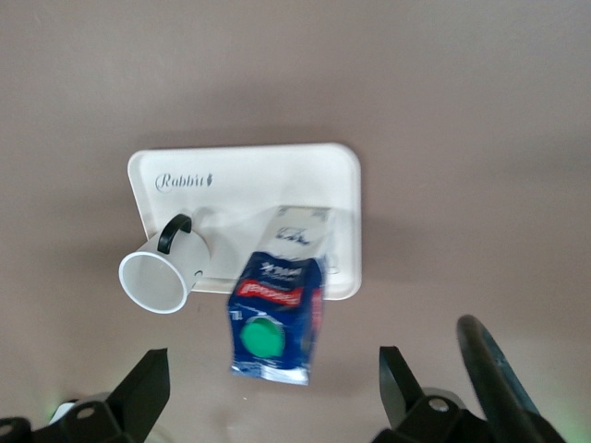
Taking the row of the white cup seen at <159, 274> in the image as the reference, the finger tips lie below it.
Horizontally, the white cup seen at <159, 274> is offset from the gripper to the left.
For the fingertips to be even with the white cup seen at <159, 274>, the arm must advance 32.2 centimeters.
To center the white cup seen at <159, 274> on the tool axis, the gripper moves 17.6 centimeters to the left and 4.8 centimeters down.
